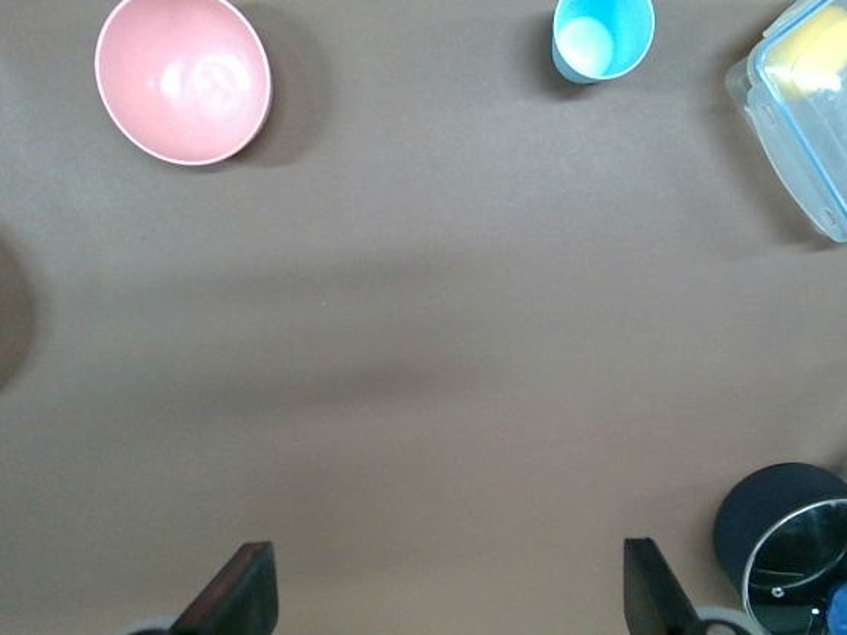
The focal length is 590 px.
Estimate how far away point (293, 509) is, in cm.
62.0
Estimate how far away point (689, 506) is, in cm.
63.3
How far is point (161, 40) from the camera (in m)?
0.496
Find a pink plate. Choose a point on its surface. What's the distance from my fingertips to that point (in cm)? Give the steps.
Where the fingertips would meet: at (453, 547), depth ~ 16.4 cm
Pink plate: at (180, 61), depth ~ 50.8 cm
Forward = object depth - fingertip depth = 50.8 - 16.4 = 34.4 cm
Right of the fingertips ~ -26.0 cm
Down from the fingertips ~ -29.4 cm
Total distance = sqrt(forward**2 + right**2 + down**2) = sqrt(34.4**2 + (-26.0)**2 + (-29.4)**2) = 52.2 cm
